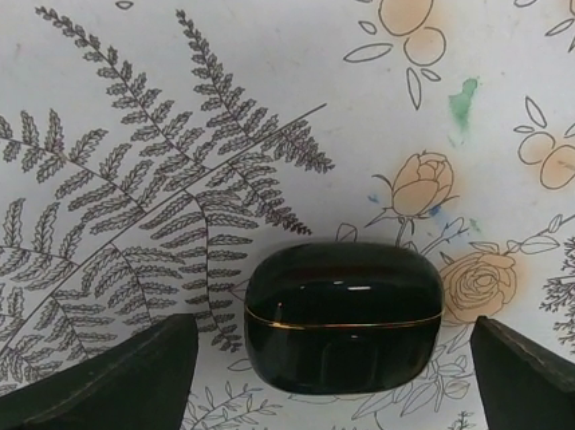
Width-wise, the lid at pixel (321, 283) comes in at 2.1cm.
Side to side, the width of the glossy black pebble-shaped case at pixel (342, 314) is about 5.1cm.
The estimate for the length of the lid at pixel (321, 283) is 5.0cm.
